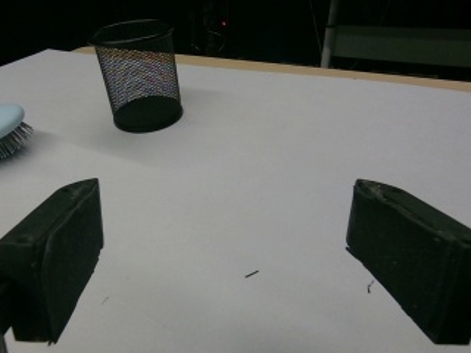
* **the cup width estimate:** 75 mm
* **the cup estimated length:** 128 mm
